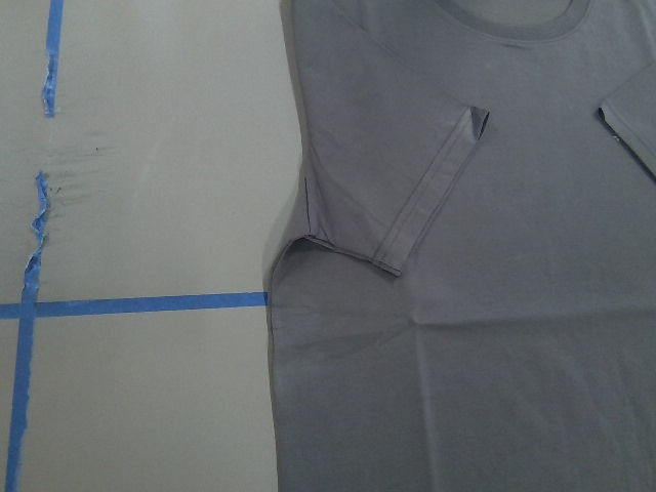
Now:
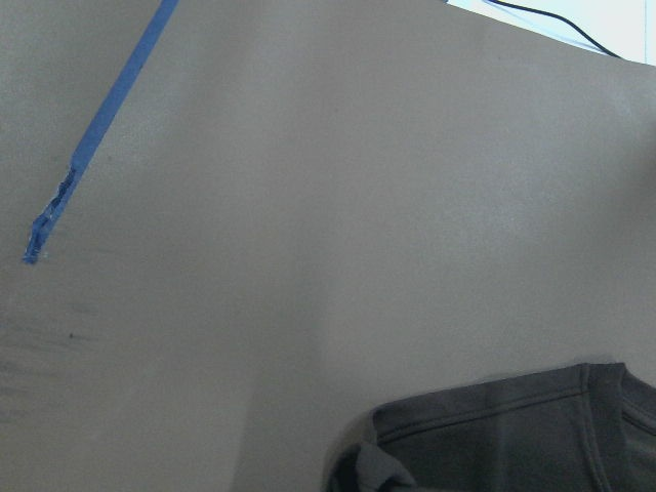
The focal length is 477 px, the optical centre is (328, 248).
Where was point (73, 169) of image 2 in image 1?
[51, 55]
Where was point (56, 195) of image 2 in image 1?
[48, 73]
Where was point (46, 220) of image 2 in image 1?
[49, 90]
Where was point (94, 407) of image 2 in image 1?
[129, 181]
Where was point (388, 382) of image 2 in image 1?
[297, 124]
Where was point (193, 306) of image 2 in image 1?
[164, 114]
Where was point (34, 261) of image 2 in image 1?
[53, 115]
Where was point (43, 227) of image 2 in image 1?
[49, 93]
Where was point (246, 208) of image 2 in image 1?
[174, 50]
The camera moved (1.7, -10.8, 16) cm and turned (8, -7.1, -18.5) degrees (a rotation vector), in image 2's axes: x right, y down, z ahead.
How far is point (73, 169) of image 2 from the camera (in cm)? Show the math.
In image 1: (51, 55)
Lens distortion: small
Without the rotation = (51, 55) rotated by (-8, 7.1, 18.5) degrees = (192, 76)
Parallax in x = 192 - 73 = 119 px
Pixels from centre = 192 - 328 = -136 px
Depth = (focal length * move right - pixels from centre * move ahead) / parallax = (477 * 1.7 - (-136) * 16) / 119 = (810.9 - (-2176)) / 119 = 2986.9 / 119 = 25.1 cm
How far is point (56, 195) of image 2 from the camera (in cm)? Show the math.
In image 1: (48, 73)
Lens distortion: small
Without the rotation = (48, 73) rotated by (-8, 7.1, 18.5) degrees = (184, 90)
Parallax in x = 184 - 56 = 128 px
Pixels from centre = 184 - 328 = -144 px
Depth = (focal length * move right - pixels from centre * move ahead) / parallax = (477 * 1.7 - (-144) * 16) / 128 = (810.9 - (-2304)) / 128 = 3114.9 / 128 = 24.3 cm
